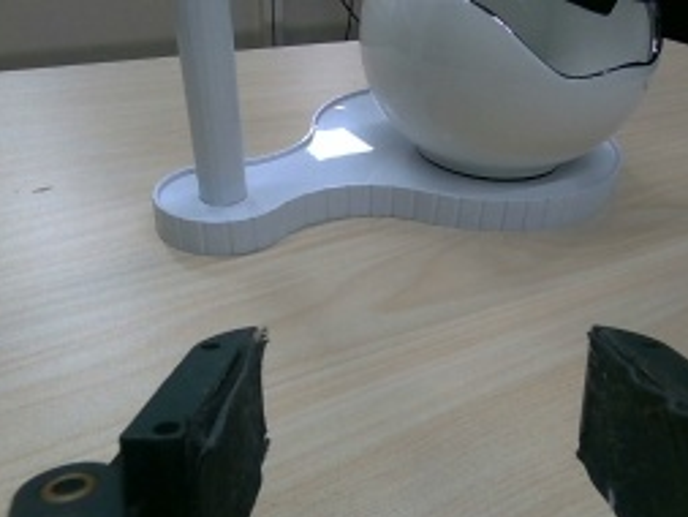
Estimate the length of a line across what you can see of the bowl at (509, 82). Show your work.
Actual size ~ 11.8 cm
Edge pixels: (371, 89), (645, 89)
Apparent size = 645 - 371 = 274 px
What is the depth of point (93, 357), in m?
0.189
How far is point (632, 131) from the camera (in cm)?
38.4
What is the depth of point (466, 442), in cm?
17.3
